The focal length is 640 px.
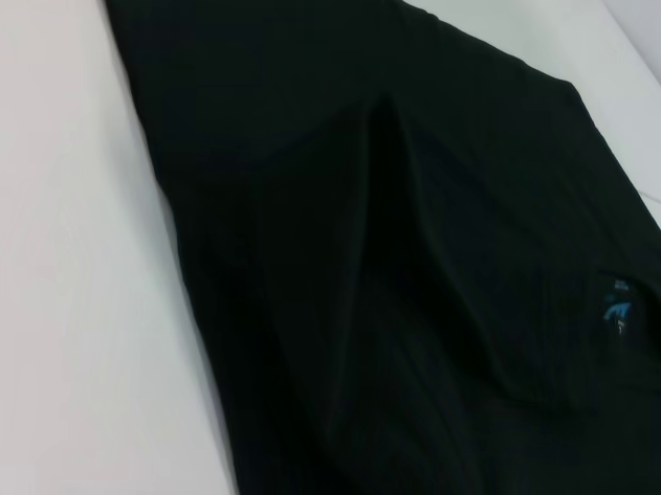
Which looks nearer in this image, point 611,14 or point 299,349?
point 299,349

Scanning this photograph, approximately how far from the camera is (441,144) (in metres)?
0.404

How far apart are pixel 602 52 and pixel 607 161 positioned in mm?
348

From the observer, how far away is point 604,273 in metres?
0.449

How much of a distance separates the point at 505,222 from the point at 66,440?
0.297 meters

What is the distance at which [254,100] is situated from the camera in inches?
12.00

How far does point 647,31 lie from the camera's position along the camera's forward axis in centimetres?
104.0

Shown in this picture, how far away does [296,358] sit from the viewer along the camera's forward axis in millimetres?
229

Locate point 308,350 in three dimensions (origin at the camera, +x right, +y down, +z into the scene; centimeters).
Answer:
(-0.8, 3.8, 23.2)

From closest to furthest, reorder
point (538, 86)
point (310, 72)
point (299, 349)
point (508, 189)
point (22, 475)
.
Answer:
point (22, 475), point (299, 349), point (310, 72), point (508, 189), point (538, 86)

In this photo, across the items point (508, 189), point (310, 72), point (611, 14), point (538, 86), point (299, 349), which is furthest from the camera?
point (611, 14)

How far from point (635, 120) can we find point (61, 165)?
0.726 metres

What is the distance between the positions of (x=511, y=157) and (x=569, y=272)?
0.329 ft

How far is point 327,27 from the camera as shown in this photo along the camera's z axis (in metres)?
0.398

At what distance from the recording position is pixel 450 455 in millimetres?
244

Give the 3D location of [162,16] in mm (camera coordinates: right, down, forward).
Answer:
(-78, -108, 299)

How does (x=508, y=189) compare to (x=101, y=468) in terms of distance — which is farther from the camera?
(x=508, y=189)

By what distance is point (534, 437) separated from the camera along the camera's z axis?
0.961 ft

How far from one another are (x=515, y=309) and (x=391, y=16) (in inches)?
9.64

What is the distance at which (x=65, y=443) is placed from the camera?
170mm

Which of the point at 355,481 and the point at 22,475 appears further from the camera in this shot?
the point at 355,481

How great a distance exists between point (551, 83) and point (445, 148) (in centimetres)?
27.4

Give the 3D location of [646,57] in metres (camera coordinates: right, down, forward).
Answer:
(0.506, -0.305, 1.039)
